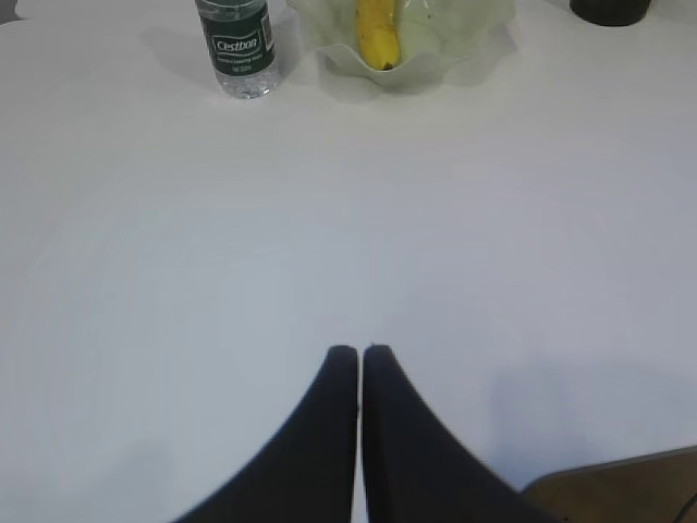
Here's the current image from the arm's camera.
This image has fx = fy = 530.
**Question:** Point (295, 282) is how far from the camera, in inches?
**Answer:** 15.2 in

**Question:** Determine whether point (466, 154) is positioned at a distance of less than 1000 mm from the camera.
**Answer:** yes

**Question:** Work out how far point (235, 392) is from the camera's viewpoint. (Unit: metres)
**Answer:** 0.340 m

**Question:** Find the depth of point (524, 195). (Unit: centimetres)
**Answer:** 42.8 cm

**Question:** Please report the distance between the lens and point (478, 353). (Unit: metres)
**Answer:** 0.349 m

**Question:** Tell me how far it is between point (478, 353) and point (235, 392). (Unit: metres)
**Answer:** 0.158 m

